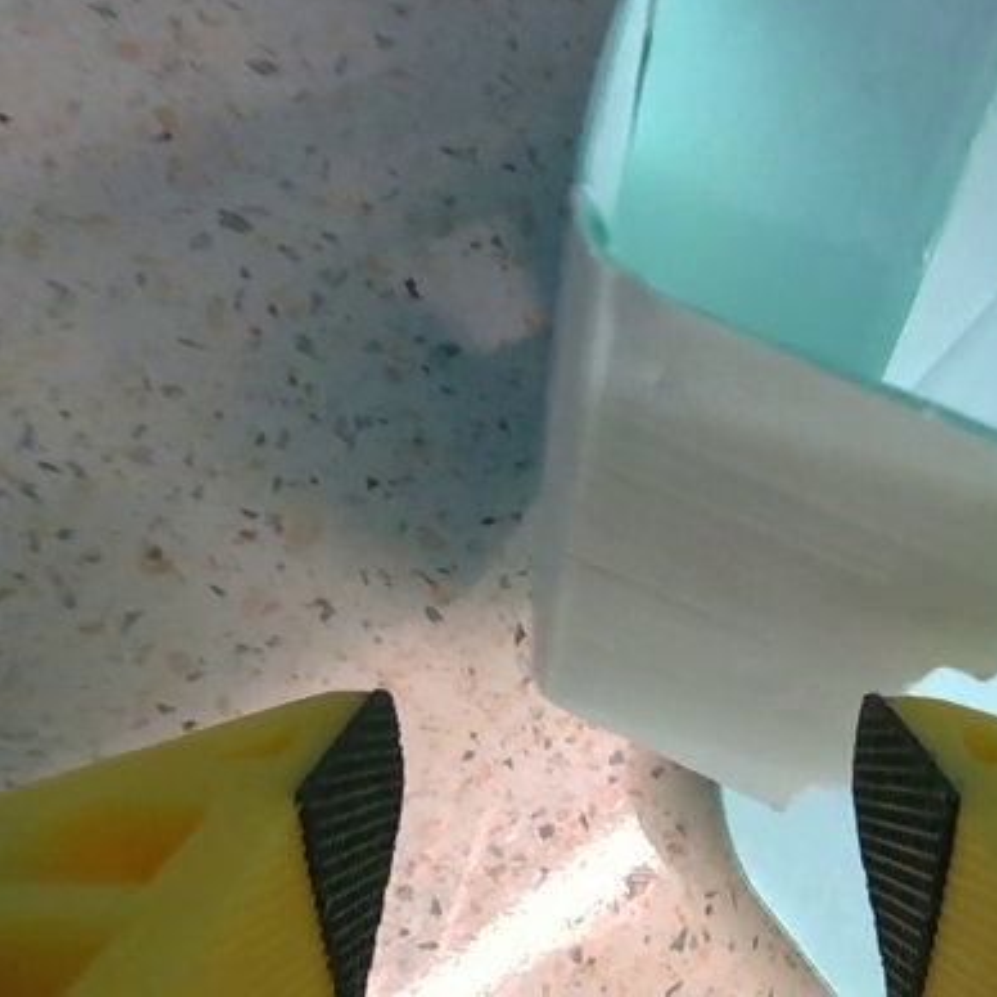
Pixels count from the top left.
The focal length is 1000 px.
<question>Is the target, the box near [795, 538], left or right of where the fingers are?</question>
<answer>Looks like right.</answer>
